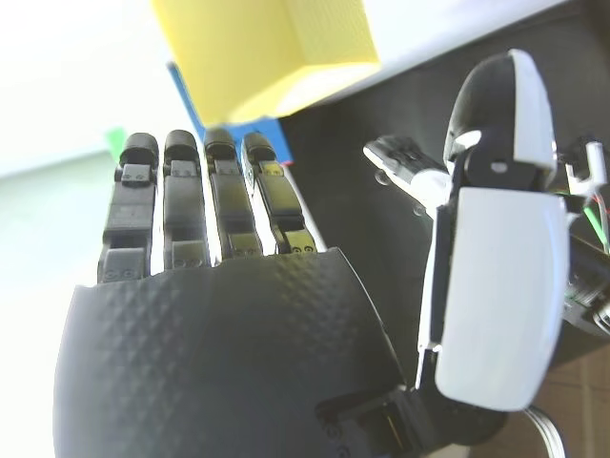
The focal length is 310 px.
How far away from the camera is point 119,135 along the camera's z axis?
338 millimetres

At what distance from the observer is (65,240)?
377mm

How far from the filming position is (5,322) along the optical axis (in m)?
0.325

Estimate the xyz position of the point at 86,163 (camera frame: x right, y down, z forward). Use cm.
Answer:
(-30.5, -11.4, 40.7)

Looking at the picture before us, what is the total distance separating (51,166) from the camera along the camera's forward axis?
377 mm

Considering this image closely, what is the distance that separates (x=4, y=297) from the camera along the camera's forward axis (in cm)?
32.7

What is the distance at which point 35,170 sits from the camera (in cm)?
36.3

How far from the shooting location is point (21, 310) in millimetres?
337

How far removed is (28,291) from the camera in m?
0.344

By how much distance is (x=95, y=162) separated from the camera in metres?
0.416
